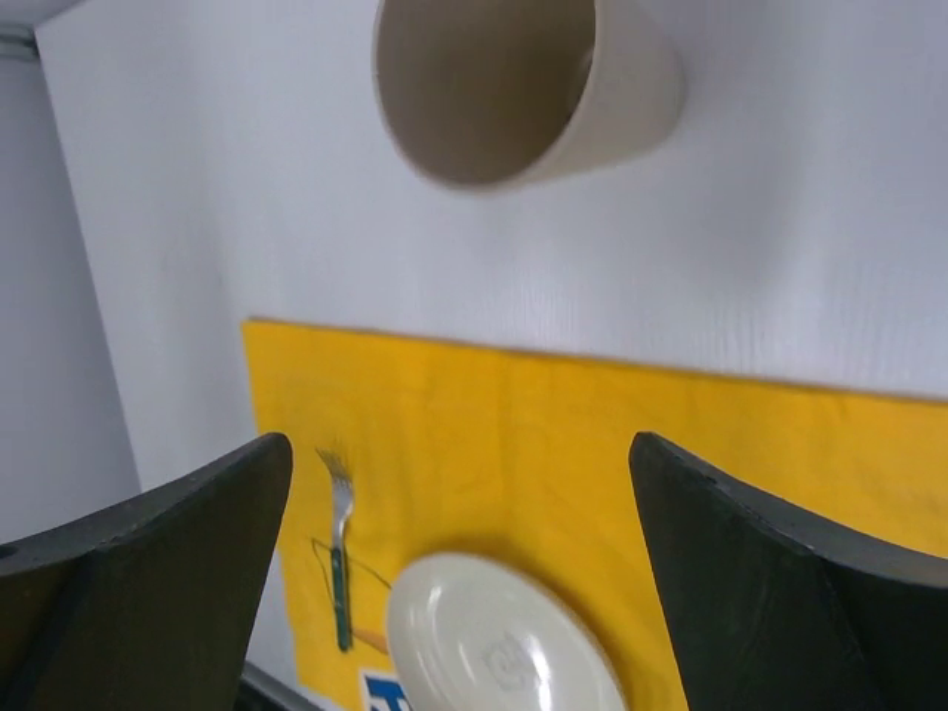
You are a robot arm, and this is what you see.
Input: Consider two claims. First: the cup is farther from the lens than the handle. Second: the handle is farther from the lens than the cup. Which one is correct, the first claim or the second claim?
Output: the second claim
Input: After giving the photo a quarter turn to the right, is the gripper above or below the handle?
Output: below
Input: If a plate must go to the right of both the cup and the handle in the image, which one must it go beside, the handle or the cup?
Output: the cup
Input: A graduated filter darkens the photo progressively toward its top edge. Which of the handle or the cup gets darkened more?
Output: the cup
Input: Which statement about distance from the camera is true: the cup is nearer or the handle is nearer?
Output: the cup is nearer
